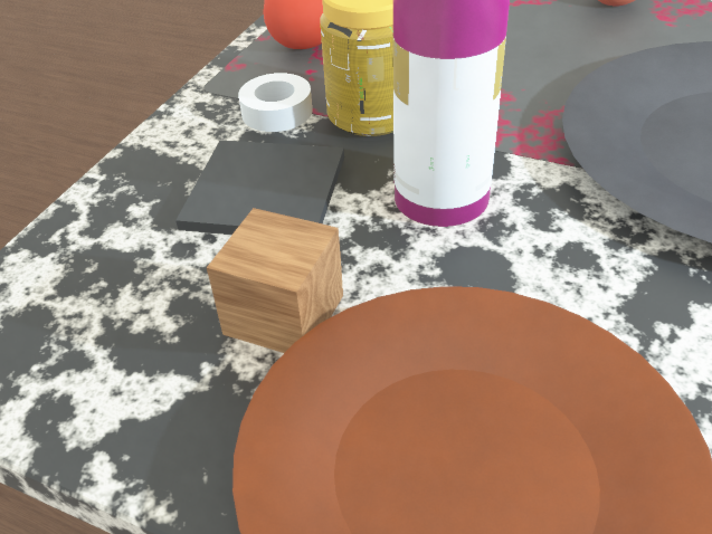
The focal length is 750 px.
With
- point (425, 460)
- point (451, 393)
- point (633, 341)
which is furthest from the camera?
point (633, 341)

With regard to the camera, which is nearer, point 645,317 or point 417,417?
point 417,417

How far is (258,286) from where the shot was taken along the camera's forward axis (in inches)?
15.10

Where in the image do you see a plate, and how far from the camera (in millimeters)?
(473, 465), 354 millimeters

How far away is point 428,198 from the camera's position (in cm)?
47.4

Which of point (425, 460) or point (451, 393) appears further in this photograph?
point (451, 393)

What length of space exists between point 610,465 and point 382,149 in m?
0.290

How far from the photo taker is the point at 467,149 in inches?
17.68

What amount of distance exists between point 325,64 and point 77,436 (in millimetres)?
312

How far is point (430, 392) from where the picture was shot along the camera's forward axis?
386 millimetres

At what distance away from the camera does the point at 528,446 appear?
36.1 centimetres

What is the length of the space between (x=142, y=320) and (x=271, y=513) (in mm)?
162

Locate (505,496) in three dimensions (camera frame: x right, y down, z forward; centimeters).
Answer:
(6.8, 10.4, 34.2)

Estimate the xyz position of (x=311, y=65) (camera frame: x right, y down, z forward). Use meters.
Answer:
(-0.039, -0.176, 0.653)

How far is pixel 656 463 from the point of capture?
342mm

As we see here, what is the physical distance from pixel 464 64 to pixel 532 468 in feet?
0.701

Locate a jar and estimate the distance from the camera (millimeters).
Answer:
(359, 51), 515 millimeters

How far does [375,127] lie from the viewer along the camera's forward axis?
21.86 inches

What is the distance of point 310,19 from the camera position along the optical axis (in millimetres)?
635
